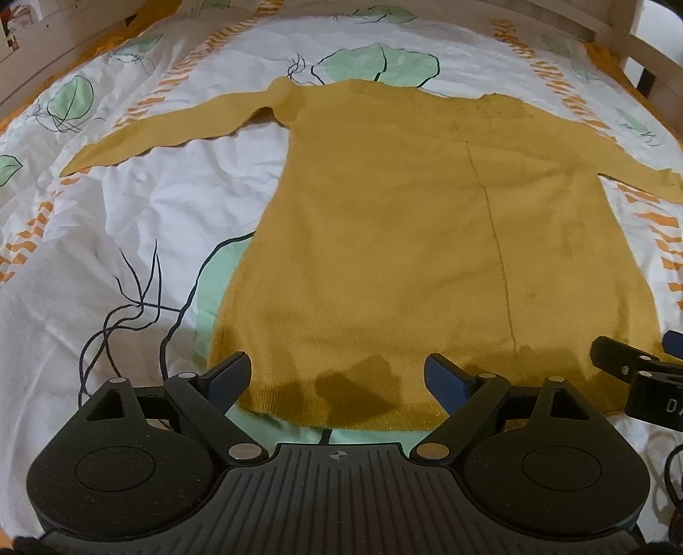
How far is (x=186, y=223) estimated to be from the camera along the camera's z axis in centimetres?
26.2

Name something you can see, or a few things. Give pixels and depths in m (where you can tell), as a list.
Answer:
- wooden post (640, 56)
- white bedsheet (141, 205): 0.278 m
- mustard-yellow knitted sweater (427, 222): 0.258 m

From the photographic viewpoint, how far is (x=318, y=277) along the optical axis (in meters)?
0.231

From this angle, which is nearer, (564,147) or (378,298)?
(378,298)

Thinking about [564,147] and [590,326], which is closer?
[590,326]

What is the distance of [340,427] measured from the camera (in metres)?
0.172

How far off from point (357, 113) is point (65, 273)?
36.2 cm

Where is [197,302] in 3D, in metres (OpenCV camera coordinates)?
(-0.105, 0.013, 0.222)

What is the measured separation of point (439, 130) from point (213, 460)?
15.26 inches

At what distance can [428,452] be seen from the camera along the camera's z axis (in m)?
0.060

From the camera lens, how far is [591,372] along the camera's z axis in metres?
0.172

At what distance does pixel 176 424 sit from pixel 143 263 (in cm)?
20.4

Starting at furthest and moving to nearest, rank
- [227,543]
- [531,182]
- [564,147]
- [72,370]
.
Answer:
[564,147], [531,182], [72,370], [227,543]

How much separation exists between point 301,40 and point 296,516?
0.808 meters

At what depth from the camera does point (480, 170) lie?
296mm

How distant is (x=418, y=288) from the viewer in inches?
8.77

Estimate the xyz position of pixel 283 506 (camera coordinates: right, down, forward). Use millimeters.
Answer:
(-10, 39, 46)

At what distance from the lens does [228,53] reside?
1.774 feet
